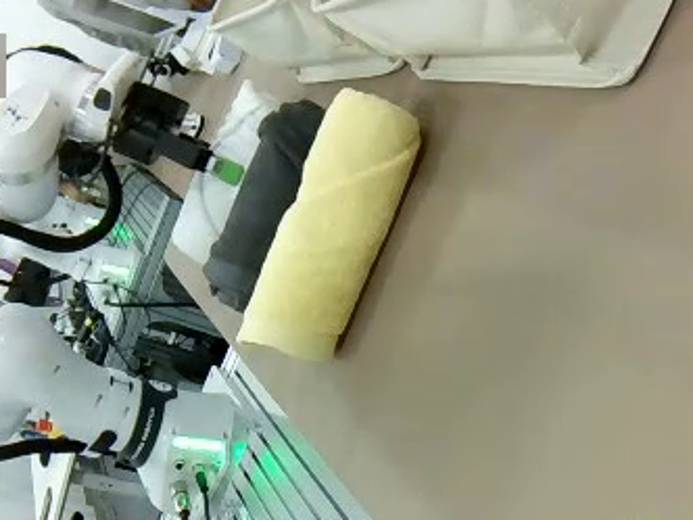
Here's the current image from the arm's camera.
Q: Has the surface at <447, 500> got more than 22cm of space between it and the camera? (yes/no)
A: yes
Q: The surface at <291, 320> or the surface at <124, 282>: which one is nearer the camera?
A: the surface at <291, 320>
Q: Is the surface at <493, 241> farther from the camera than the surface at <305, 42>, or is it the other way around?
A: the surface at <305, 42>
Q: Compared with the surface at <681, 111>, is the surface at <161, 460> farther from the camera? (yes/no)
A: yes
Q: If you stretched a string from the surface at <305, 42> straight to the surface at <124, 282>, how long would it be? Round it.
A: approx. 150cm
Q: What distance is there between the surface at <447, 500> and the surface at <161, 460>? Round it.
A: approx. 69cm
Q: How far is it from the surface at <493, 241> over to the surface at <291, 320>? Round it.
A: approx. 18cm
